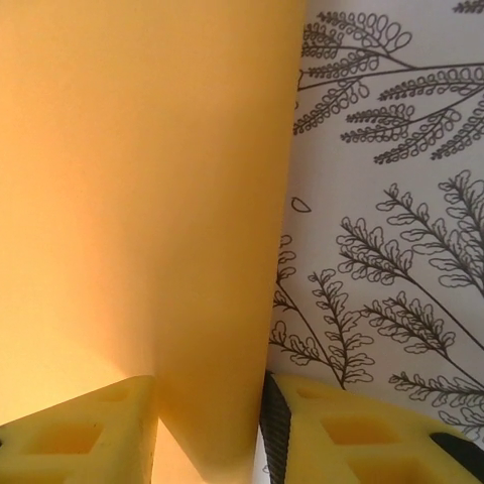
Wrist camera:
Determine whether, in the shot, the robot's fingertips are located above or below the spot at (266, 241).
The robot's fingertips appear below the spot at (266, 241) in the shot.
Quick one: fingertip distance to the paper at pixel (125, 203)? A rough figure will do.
The fingertips are 2 in from the paper at pixel (125, 203).
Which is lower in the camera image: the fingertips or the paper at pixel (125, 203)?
In the camera image, the fingertips appear lower than the paper at pixel (125, 203).
